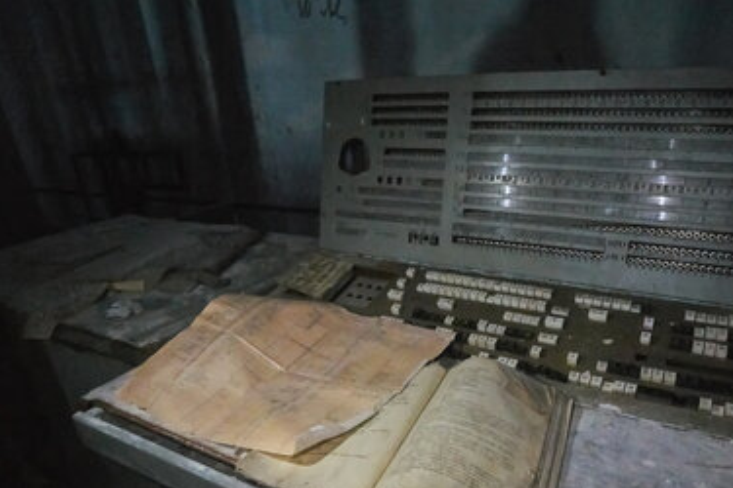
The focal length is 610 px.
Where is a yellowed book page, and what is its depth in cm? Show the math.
Pixel: (278, 373)
Endpoints: (118, 393), (442, 350)
Size in pixels = √((442 - 118)² + (393 - 350)²) = 327 px
Physical size ≈ 44.7 cm
Distance from the camera = focal length × physical size / size in pixels = 610 × 44.7 / 327 = 83.4 cm
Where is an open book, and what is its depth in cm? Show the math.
Pixel: (444, 463)
Endpoints: (245, 475), (561, 455)
Size in pixels = √((561 - 245)² + (475 - 455)²) = 317 px
Physical size ≈ 34.6 cm
Distance from the camera = focal length × physical size / size in pixels = 610 × 34.6 / 317 = 66.6 cm
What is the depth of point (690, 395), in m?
0.756
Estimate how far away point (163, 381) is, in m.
0.831
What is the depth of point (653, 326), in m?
0.850
